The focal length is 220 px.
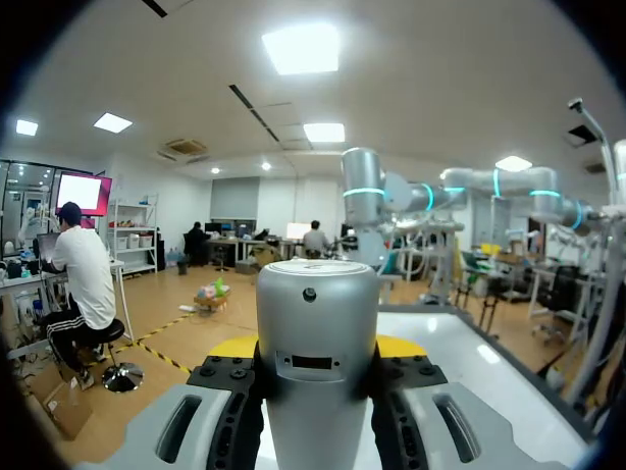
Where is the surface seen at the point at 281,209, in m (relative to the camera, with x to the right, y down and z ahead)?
(-0.762, -0.626, 5.241)

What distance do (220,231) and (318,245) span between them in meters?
2.932

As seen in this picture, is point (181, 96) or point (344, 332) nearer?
point (344, 332)

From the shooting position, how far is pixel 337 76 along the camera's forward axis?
5.913 feet

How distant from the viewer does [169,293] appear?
2.750m

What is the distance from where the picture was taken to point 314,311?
0.232 feet

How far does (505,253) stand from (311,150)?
4.440m

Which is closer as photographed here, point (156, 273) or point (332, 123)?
point (332, 123)

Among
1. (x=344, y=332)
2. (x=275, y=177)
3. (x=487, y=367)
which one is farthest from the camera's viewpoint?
(x=275, y=177)

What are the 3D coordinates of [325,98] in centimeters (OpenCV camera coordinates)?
(13.8, -166.0, 224.0)

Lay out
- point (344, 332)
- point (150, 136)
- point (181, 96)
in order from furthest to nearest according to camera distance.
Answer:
point (150, 136) → point (181, 96) → point (344, 332)

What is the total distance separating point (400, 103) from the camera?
2124 millimetres

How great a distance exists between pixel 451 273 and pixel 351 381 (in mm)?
2457

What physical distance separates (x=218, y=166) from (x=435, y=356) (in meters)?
5.245

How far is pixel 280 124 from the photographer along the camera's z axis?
296.1 centimetres

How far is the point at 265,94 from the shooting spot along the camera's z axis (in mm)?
2129

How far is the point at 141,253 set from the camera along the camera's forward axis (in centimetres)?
358.5

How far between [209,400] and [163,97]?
3035 mm

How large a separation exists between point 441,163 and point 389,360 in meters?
4.764

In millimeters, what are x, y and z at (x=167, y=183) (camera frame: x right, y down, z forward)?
(-3535, -1296, 4288)

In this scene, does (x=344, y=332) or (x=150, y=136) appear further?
(x=150, y=136)

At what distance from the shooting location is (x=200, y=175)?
202.54 inches

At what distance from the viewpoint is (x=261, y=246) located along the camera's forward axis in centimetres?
388.7
